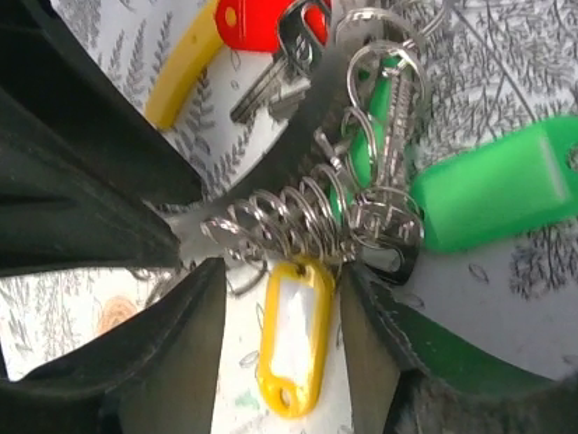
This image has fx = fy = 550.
Let me know the depth of point <518, 205>. (in metres) Answer in JSON. Answer: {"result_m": 0.118}
Does the camera see point <284, 339> from a shorter distance than point <477, 11>? Answer in JSON. Answer: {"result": false}
What's nearer the camera in this picture, point <377, 107> or point <9, 35>? Answer in JSON. Answer: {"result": "point <377, 107>"}
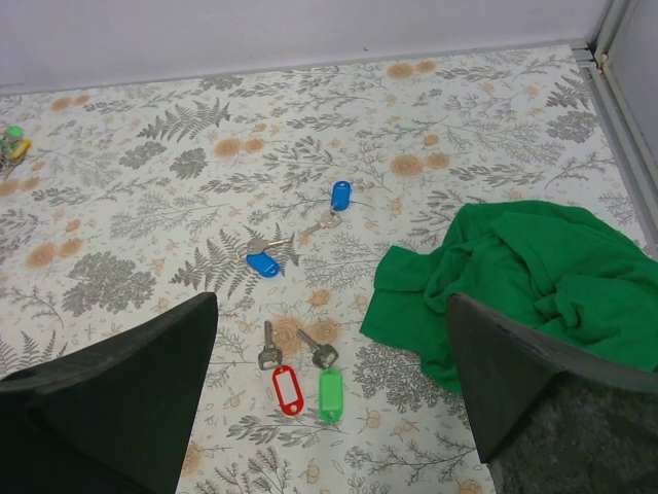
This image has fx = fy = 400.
Let me know the depth of point <53, 28>. (in metres) Answer in JSON. Answer: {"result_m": 0.670}
Does the camera see point <634, 284> from a shorter distance than point <148, 131>? Answer in JSON. Answer: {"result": true}
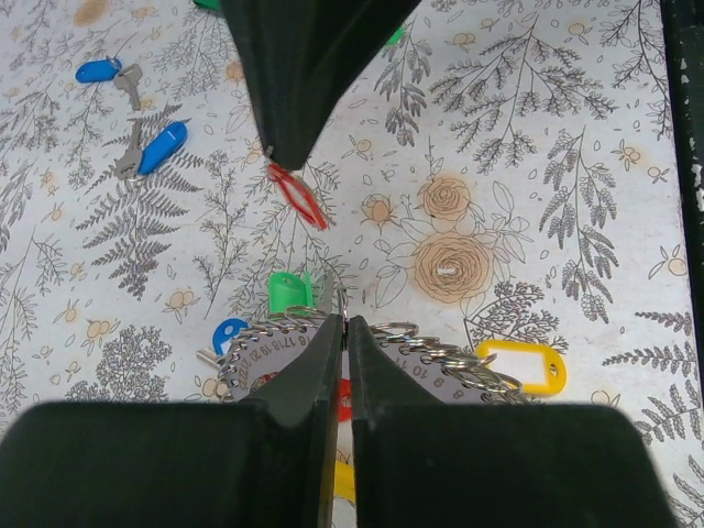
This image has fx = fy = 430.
Let me know the depth of point <294, 308>. (in metres) Answer in JSON. Answer: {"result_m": 0.168}
Does the camera see point <177, 447> from a shorter distance than point <270, 362>? Answer in JSON. Answer: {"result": true}
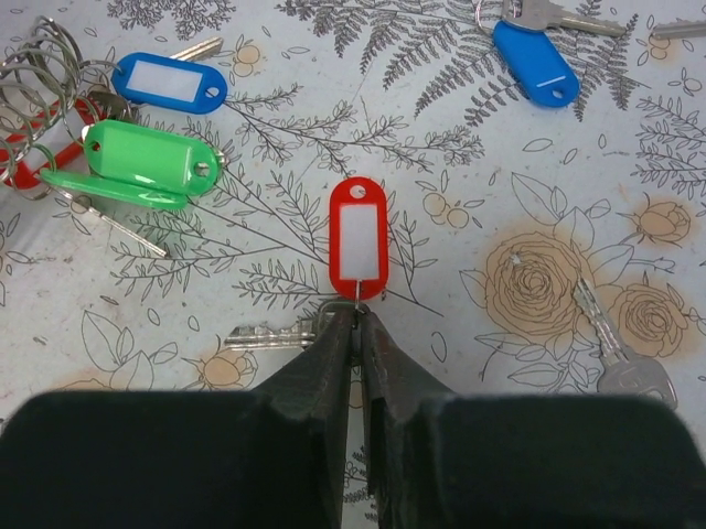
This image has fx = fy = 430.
Let me know the depth of point <658, 209>. (in metres) Answer in JSON. Answer: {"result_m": 0.164}
Does the camera see point <282, 15> from a shorter distance than point <113, 175>? Answer in JSON. Answer: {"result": false}
